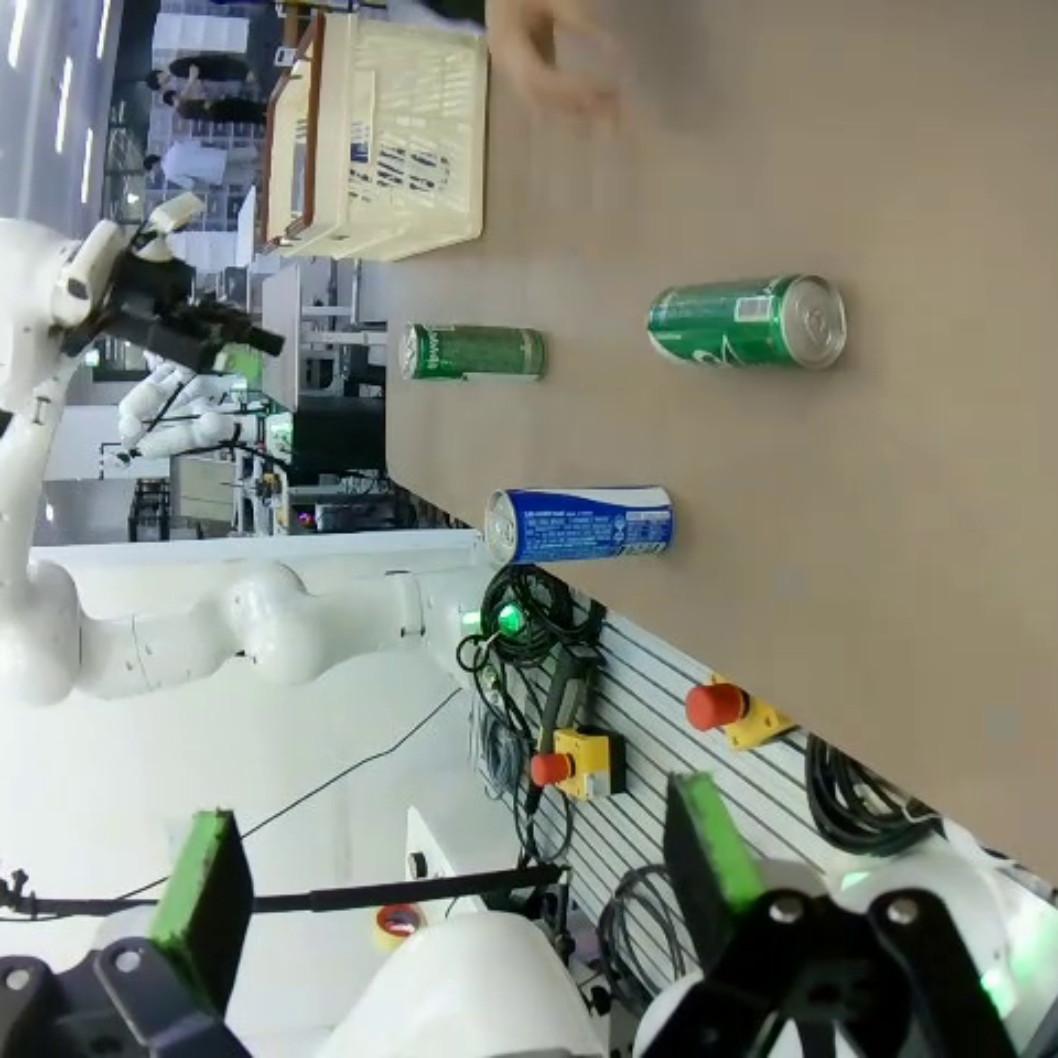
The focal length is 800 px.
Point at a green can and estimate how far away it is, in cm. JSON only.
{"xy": [435, 351], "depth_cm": 70.0}
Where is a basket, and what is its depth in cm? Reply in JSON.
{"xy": [375, 137], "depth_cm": 79.1}
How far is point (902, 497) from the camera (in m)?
0.374
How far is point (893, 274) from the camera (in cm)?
36.2
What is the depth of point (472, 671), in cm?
108.9
